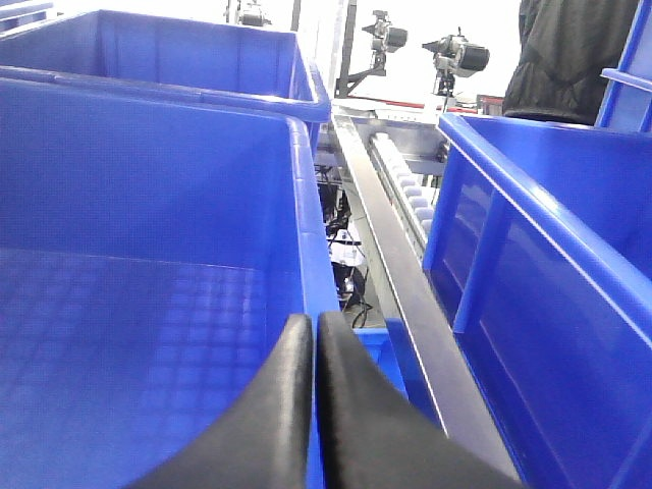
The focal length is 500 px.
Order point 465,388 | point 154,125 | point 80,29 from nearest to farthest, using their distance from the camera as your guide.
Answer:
point 465,388
point 154,125
point 80,29

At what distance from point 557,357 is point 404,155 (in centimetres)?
76.5

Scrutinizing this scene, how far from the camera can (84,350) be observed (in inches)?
14.61

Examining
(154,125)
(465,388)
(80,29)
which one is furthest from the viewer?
(80,29)

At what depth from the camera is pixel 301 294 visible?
223mm

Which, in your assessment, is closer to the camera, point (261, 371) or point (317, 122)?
point (261, 371)

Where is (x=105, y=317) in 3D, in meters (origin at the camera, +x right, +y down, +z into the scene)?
(-0.168, 0.076, 0.407)

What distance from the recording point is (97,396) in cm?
33.4

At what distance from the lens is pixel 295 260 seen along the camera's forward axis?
26.2 centimetres

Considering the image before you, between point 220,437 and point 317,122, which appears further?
point 317,122

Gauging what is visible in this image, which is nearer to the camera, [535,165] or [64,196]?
[64,196]

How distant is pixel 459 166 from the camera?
452 mm

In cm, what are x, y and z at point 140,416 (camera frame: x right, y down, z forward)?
(-11.1, 12.4, 32.3)

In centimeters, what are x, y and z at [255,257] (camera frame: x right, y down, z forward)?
(-5.7, 3.4, 48.5)

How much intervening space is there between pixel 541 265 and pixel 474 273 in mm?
82

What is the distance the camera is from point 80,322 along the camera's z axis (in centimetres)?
39.8

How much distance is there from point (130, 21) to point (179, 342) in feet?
2.11

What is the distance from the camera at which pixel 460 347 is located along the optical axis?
440 mm

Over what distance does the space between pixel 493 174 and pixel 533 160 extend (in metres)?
0.17

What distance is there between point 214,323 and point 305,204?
170 millimetres

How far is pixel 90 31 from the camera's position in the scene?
0.78 m

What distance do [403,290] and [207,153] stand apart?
21.8cm

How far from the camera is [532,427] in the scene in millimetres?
332
